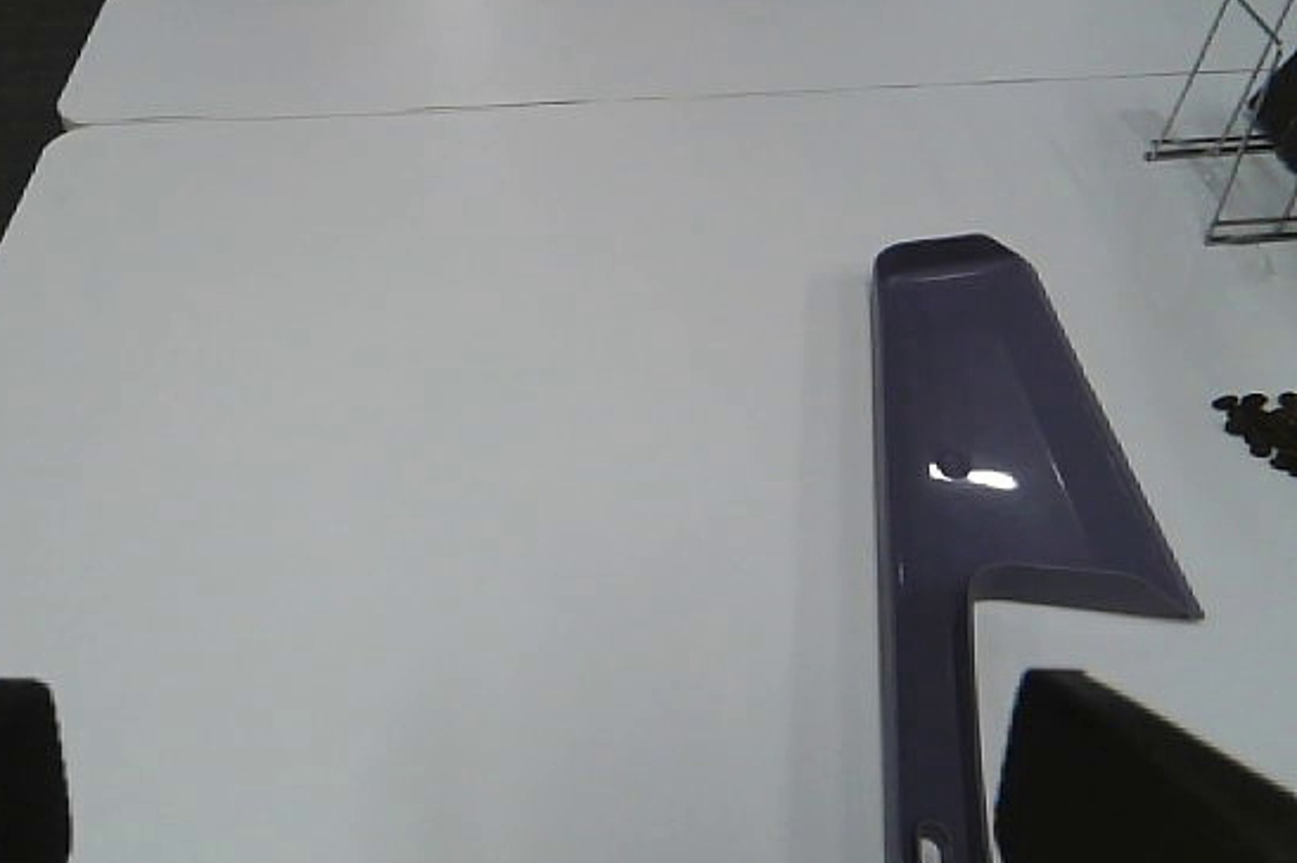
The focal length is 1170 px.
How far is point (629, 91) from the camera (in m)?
0.657
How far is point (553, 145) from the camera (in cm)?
62.6
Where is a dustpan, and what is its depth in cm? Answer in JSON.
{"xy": [989, 439], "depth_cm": 47.5}
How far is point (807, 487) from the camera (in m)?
0.469
